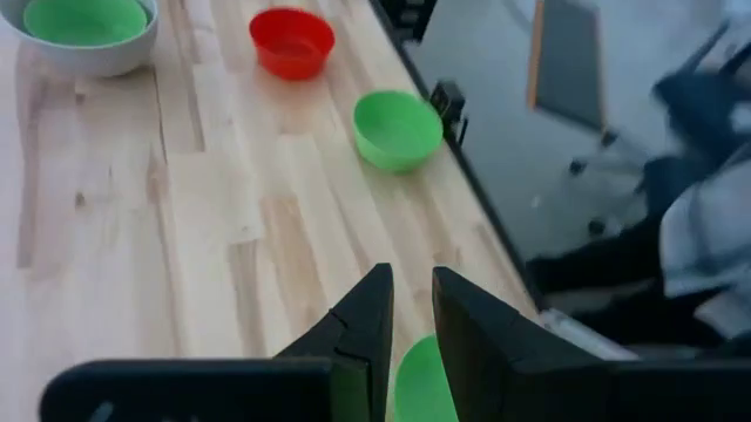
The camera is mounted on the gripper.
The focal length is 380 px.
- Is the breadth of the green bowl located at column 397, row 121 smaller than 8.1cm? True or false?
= False
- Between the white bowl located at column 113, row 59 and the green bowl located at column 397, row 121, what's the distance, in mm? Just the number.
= 321
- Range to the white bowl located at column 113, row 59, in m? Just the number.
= 0.399
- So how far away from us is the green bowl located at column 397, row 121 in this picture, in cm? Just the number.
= 48.5
